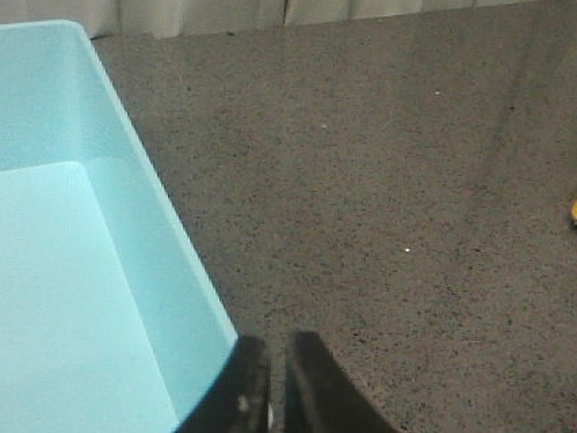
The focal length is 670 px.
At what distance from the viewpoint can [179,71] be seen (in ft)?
1.99

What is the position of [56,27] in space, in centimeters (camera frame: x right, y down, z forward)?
(-14.1, -11.5, 40.7)

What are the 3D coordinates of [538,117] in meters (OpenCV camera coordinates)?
(0.220, -0.087, 0.596)

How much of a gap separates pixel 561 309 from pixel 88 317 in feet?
0.91

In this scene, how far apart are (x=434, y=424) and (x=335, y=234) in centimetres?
14.9

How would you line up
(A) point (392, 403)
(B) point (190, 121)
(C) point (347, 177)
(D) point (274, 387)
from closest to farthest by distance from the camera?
(D) point (274, 387) < (A) point (392, 403) < (C) point (347, 177) < (B) point (190, 121)

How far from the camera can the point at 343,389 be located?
3.57 inches

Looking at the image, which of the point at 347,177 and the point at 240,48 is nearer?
the point at 347,177

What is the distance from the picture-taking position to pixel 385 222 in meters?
0.46

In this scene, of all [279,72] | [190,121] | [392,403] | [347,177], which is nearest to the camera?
[392,403]

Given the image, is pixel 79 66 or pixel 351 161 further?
pixel 351 161

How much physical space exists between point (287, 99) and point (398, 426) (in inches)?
12.98

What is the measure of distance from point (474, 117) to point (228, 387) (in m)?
0.54

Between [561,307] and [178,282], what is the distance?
9.86 inches

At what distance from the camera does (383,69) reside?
644mm

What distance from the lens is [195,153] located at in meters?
0.51

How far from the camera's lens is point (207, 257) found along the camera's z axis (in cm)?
41.5

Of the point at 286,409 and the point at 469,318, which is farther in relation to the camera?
the point at 469,318

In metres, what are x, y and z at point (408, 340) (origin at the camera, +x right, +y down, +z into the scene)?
(0.067, 0.070, 0.377)

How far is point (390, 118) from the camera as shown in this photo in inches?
22.59

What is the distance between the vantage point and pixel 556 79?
2.164 ft

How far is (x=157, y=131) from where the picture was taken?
52.5cm

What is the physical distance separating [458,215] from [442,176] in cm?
4.8
